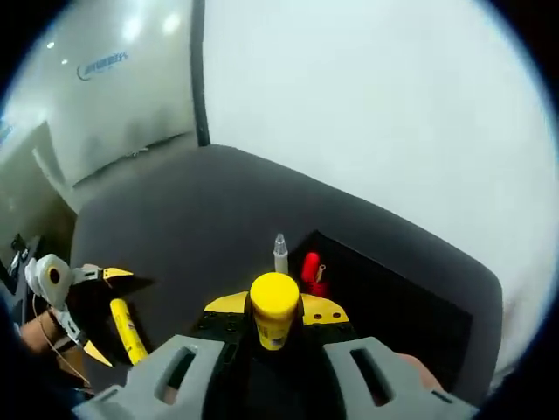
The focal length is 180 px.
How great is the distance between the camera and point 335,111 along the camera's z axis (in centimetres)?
37.2

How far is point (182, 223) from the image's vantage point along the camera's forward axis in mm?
356

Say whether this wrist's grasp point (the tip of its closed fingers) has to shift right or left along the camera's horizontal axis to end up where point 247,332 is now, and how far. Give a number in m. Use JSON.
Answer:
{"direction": "left", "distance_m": 0.024}

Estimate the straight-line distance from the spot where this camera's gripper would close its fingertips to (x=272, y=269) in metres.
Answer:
0.150

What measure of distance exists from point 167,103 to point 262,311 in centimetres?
93.1

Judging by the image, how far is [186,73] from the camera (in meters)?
0.601

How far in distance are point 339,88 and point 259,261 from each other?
39.3 cm

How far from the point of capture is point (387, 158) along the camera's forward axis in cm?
34.2

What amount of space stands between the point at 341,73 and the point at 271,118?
0.863 ft

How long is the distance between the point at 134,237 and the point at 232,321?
37.8 centimetres

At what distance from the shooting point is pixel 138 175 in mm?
576

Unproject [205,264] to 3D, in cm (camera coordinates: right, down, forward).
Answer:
(-11.6, 8.9, 27.6)

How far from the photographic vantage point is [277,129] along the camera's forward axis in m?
0.522

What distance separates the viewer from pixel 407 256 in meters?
0.277

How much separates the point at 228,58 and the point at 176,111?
14.53 inches

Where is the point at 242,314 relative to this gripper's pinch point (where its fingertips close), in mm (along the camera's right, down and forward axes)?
(-28, -6, -51)

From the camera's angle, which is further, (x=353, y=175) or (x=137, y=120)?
(x=137, y=120)

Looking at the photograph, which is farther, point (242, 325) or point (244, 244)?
point (244, 244)

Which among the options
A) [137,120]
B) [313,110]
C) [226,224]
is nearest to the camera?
[226,224]

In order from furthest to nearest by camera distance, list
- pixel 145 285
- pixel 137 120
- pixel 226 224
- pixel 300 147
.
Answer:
pixel 137 120 → pixel 300 147 → pixel 226 224 → pixel 145 285

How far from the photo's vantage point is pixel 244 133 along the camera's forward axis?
63.1 centimetres

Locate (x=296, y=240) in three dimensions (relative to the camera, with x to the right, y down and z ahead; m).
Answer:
(0.034, 0.053, 0.324)

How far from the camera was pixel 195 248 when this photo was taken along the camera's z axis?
11.92 inches

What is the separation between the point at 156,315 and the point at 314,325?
24.5 centimetres

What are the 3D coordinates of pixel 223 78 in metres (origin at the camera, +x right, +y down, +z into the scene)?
(-0.209, -0.508, 0.562)

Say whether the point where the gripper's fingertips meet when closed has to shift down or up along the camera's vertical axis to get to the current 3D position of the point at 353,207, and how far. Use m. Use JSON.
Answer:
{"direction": "up", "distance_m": 0.060}

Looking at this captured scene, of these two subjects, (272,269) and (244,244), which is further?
(244,244)
